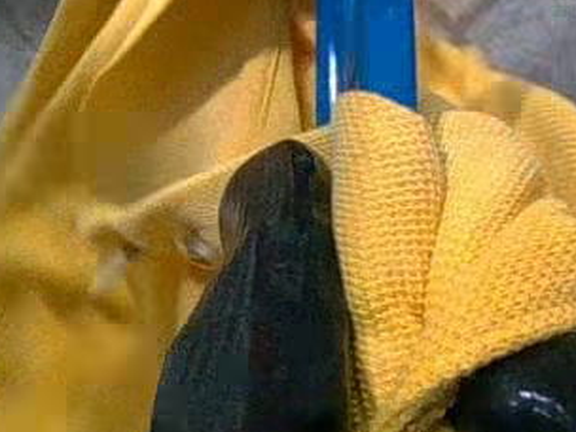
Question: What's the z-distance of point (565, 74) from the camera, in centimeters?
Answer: 105.8 cm

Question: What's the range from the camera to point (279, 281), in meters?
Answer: 0.062 m

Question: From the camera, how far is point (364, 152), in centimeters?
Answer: 7.0 cm

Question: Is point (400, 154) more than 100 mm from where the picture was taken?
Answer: no

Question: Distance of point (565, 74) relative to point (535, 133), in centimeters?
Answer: 105.9 cm

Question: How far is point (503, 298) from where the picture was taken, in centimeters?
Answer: 6.0 cm

